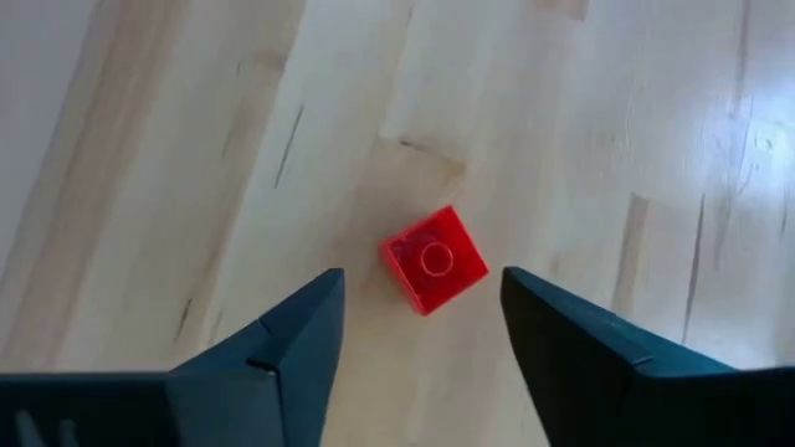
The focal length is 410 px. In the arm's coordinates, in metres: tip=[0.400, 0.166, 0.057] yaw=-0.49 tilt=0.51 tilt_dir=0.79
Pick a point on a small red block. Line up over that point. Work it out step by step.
Small red block: at (435, 260)
Spot straight below the gripper: (405, 285)
Offset right in the image ≈ 0.012 m
Offset up in the image ≈ 0.010 m
Image right, in the arm's axes = (cos(yaw), sin(yaw)) = (cos(-0.49), sin(-0.49)) = (0.882, -0.471)
Image up, in the arm's axes = (-sin(yaw), cos(yaw)) = (0.471, 0.882)
Move = offset right × image right + offset up × image up = 0.012 × (0.882, -0.471) + 0.010 × (0.471, 0.882) = (0.015, 0.003) m
New position = tip + move = (0.400, 0.166) + (0.015, 0.003) = (0.415, 0.169) m
Distance to move = √(0.015² + 0.003²) = 0.015 m
Already lined up (within 0.02 m)? 0.015 < 0.02, so yes
